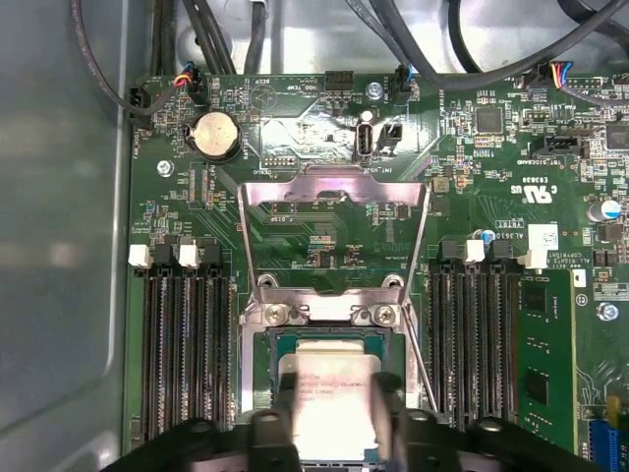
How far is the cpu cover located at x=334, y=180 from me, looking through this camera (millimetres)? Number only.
171
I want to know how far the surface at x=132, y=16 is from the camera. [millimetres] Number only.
180
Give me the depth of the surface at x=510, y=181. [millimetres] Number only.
173
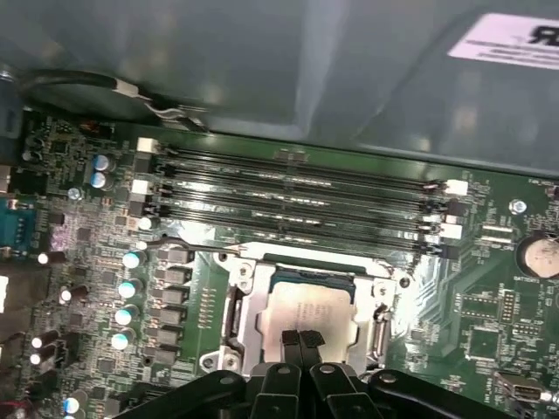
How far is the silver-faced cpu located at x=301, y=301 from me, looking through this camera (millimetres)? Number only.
171
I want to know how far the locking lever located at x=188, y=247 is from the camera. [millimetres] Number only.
180
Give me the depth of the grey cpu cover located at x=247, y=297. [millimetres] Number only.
174
